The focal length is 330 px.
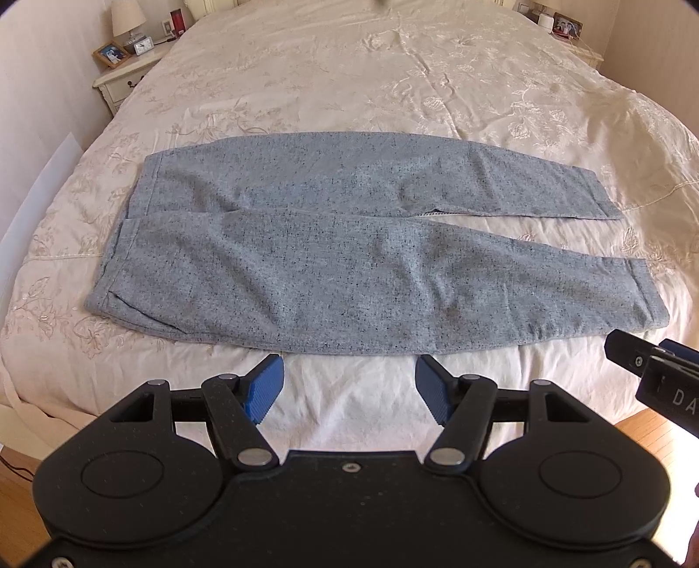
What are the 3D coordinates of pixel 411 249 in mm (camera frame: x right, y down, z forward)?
(66, -42, 357)

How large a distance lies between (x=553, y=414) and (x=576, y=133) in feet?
2.293

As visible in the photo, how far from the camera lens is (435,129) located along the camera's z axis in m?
0.495

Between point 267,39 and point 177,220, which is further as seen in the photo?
point 267,39

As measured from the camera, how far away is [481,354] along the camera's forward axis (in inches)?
11.91

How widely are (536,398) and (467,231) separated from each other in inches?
12.37

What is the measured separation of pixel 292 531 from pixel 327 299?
289 millimetres

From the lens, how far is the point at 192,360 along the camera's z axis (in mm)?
302

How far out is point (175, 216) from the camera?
37.9 cm

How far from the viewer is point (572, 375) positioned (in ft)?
0.956

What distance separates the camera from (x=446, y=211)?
1.288 ft

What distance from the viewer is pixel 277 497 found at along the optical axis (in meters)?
0.049

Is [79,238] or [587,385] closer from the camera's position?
[587,385]

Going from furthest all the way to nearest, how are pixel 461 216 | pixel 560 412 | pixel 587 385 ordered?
pixel 461 216 → pixel 587 385 → pixel 560 412

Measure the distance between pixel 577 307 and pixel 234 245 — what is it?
0.416 m

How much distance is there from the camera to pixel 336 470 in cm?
5.7

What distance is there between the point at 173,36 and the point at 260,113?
4.506 feet

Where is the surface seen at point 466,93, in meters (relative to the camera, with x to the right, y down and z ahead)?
(0.244, -0.415, 0.575)

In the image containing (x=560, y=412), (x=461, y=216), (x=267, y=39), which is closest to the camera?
(x=560, y=412)

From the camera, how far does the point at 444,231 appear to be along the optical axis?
0.367 meters

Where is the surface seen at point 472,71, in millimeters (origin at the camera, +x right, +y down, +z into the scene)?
(302, -545, 645)

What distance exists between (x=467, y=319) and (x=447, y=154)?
27.3cm

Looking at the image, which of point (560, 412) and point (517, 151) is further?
point (517, 151)
